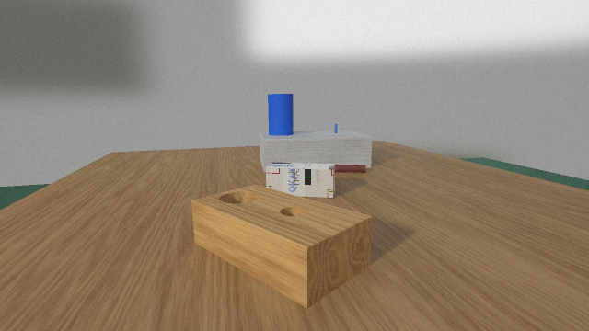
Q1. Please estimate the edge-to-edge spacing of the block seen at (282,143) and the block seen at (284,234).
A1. 188 millimetres.

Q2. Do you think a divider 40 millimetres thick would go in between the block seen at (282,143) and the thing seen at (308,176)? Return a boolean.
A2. True

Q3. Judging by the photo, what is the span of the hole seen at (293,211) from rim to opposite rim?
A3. 18 millimetres.

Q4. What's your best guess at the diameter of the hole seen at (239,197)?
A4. 29 millimetres.

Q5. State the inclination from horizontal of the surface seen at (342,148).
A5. 90 deg.

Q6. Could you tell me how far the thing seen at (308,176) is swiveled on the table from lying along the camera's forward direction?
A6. 79 deg.

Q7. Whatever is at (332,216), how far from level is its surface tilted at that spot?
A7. 0 deg.

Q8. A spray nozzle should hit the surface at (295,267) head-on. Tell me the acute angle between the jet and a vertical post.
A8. 90 deg.

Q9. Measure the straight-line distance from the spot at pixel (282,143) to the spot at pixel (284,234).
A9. 296 millimetres.

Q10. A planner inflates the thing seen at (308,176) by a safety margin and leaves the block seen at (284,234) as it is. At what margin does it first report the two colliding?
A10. 75 millimetres.

